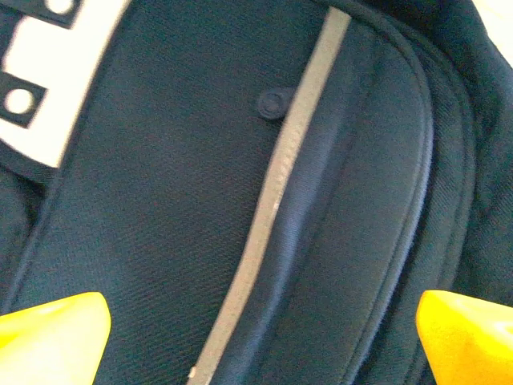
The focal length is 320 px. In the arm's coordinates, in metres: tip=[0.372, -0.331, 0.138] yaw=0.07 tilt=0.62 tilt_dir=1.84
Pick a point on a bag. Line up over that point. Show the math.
Bag: at (259, 248)
Going straight down, the gripper lands at: (275, 291)
Gap right in the image ≈ -0.006 m
Gap up in the image ≈ 0.017 m
Image right, in the arm's axes = (cos(yaw), sin(yaw)) = (cos(0.07), sin(0.07)) = (0.998, 0.070)
Image up, in the arm's axes = (-sin(yaw), cos(yaw)) = (-0.070, 0.998)
Move = gap right × image right + gap up × image up = -0.006 × (0.998, 0.070) + 0.017 × (-0.070, 0.998) = (-0.007, 0.017) m
Goal = tip + move = (0.372, -0.331) + (-0.007, 0.017) = (0.365, -0.314) m
Distance to move = √((-0.007)² + 0.017²) = 0.018 m
Lined up to begin with (within 0.02 m)? 0.018 < 0.02, so yes
